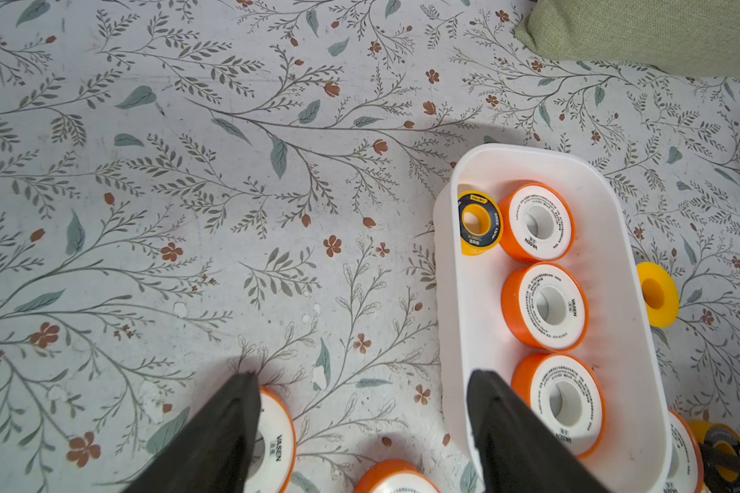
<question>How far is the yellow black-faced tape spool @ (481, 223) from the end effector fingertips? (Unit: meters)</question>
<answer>0.248 m</answer>
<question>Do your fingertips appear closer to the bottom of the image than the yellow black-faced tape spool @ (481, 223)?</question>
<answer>yes</answer>
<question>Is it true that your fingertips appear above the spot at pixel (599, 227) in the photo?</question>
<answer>no</answer>
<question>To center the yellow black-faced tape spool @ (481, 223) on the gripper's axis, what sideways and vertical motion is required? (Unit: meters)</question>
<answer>right 0.102 m, down 0.076 m</answer>
